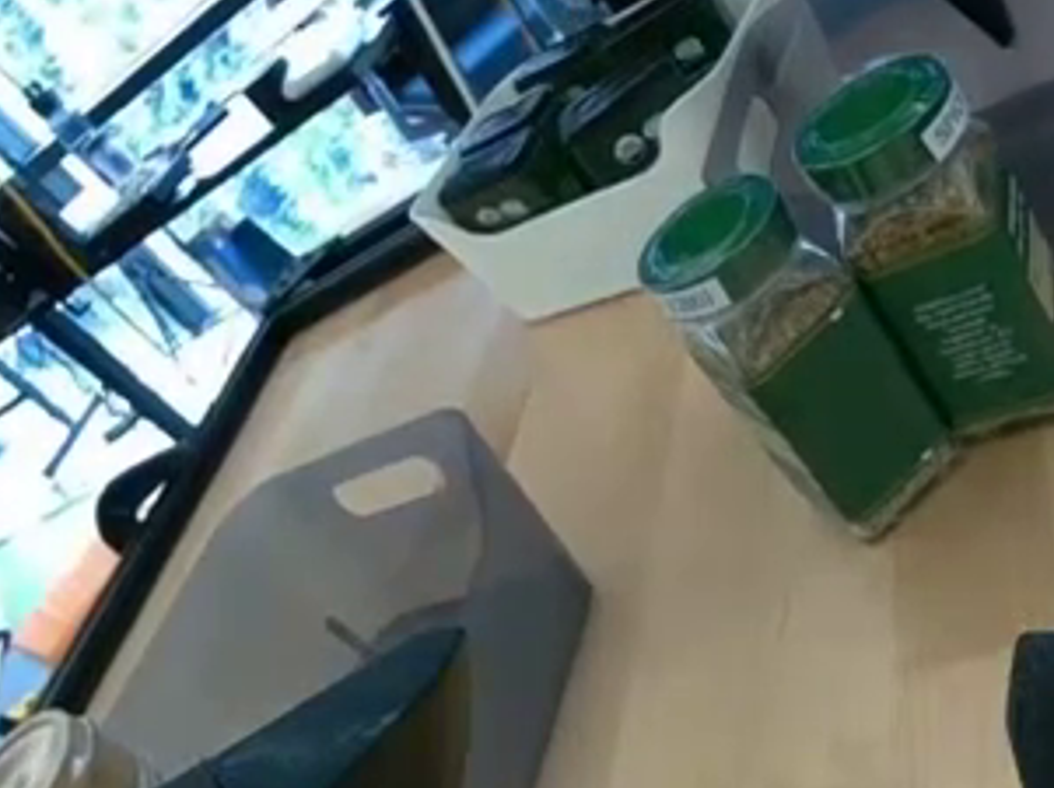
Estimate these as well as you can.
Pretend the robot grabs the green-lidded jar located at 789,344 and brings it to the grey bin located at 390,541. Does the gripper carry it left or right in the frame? left
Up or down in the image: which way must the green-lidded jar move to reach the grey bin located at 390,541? down
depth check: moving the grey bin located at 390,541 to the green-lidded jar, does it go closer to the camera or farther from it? closer
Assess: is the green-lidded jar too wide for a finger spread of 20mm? yep
